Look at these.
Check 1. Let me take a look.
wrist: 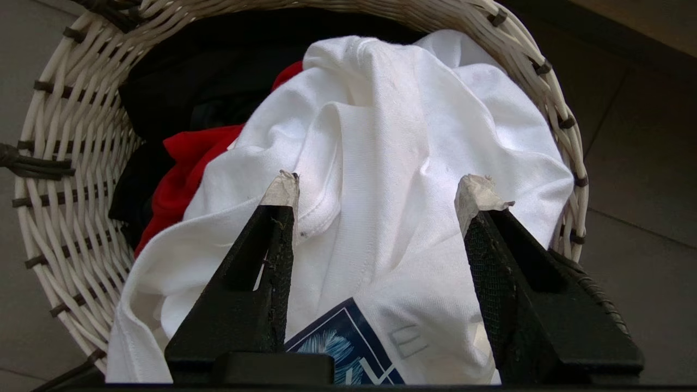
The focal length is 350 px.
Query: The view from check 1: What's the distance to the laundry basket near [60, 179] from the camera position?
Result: Approximately 237 mm.
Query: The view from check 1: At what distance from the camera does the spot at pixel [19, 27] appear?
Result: Approximately 464 mm.
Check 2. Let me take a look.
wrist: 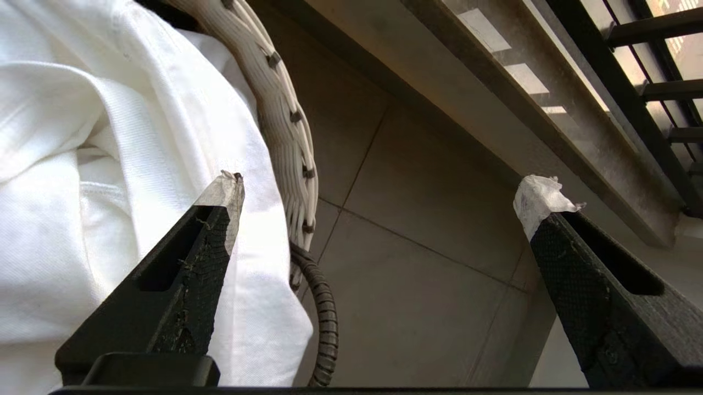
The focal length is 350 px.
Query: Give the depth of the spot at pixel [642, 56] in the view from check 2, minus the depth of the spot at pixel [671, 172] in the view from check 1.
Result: -107 mm.
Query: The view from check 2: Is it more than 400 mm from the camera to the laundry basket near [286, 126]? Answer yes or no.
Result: No.
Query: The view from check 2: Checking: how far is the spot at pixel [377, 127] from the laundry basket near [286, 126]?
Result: Approximately 421 mm.
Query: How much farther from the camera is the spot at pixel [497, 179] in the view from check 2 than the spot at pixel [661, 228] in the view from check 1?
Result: 247 mm.
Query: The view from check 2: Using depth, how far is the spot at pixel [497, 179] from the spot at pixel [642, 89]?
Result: Approximately 357 mm.
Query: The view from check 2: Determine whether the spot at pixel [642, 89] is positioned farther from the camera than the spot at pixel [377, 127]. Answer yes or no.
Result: No.
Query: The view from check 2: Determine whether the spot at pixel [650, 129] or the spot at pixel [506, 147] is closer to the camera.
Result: The spot at pixel [650, 129].
